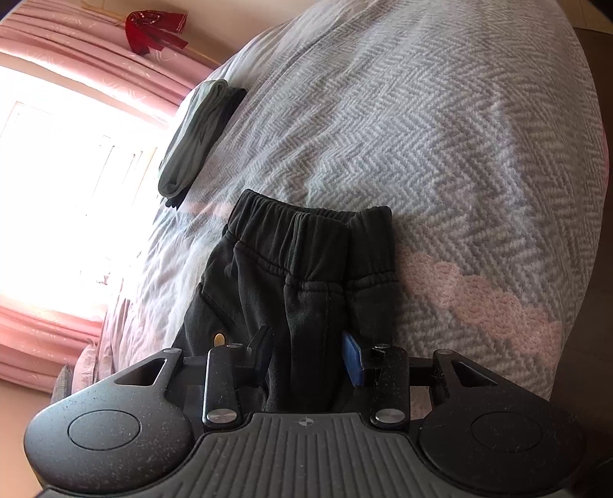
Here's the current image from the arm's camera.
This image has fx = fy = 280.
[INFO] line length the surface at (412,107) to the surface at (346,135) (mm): 73
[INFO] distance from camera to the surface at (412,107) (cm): 17.4
